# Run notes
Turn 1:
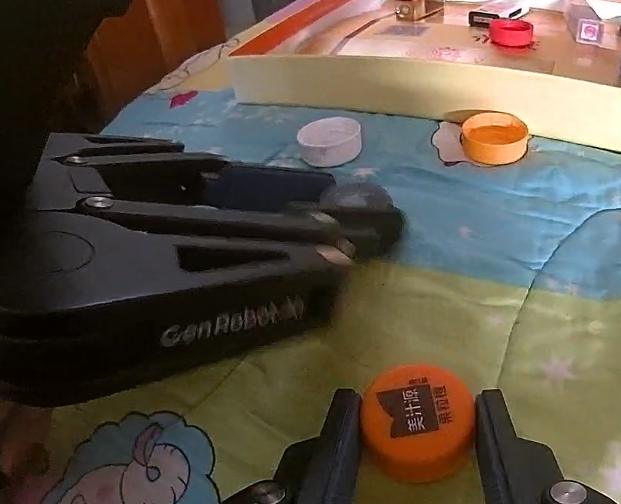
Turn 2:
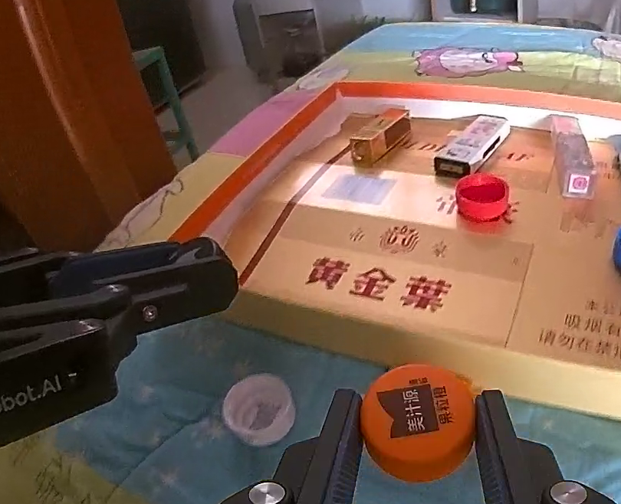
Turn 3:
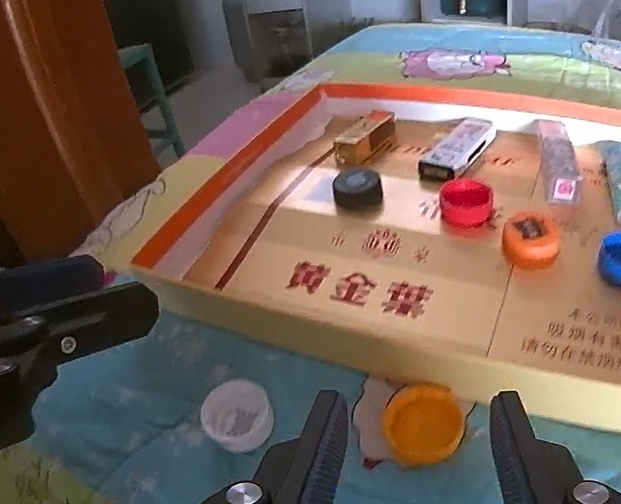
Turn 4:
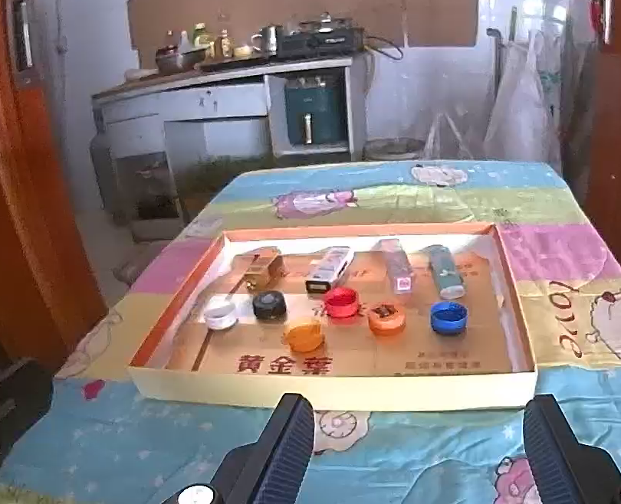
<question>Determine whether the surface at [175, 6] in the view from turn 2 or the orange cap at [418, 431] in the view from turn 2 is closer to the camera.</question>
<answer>orange cap at [418, 431] in the view from turn 2</answer>
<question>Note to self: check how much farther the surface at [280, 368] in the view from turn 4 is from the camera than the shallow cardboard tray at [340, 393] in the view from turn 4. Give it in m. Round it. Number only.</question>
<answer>0.06</answer>
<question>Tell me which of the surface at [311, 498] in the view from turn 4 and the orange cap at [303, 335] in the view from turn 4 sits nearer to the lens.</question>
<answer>surface at [311, 498] in the view from turn 4</answer>
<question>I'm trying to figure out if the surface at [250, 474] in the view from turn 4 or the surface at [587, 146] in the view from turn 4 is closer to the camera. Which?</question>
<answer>surface at [250, 474] in the view from turn 4</answer>
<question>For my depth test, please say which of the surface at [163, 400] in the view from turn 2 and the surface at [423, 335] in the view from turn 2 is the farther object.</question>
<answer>surface at [163, 400] in the view from turn 2</answer>
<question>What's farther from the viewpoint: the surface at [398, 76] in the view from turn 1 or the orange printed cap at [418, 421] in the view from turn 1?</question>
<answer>surface at [398, 76] in the view from turn 1</answer>
